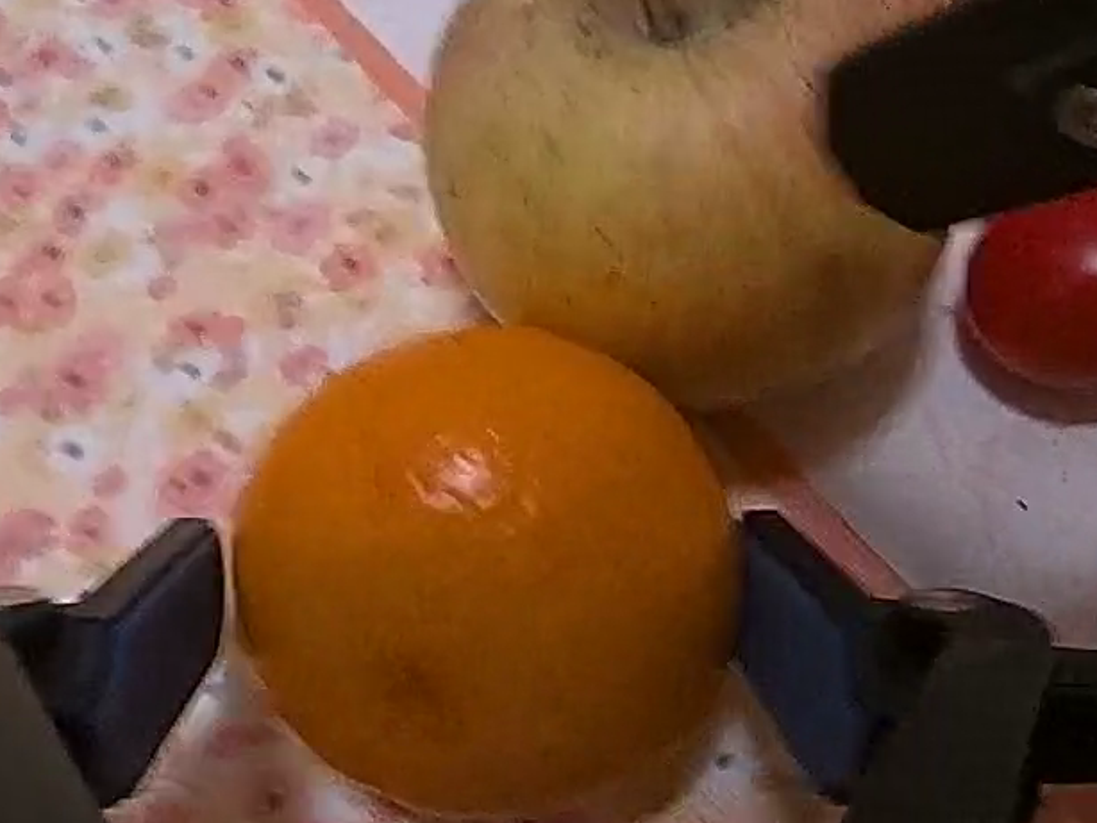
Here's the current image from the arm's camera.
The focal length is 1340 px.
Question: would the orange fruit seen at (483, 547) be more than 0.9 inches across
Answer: yes

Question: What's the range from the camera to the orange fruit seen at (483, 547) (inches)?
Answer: ~5.0 inches

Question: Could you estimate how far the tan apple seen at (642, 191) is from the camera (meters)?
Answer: ~0.147 meters

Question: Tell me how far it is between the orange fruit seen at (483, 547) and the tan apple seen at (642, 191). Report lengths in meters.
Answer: ~0.044 meters

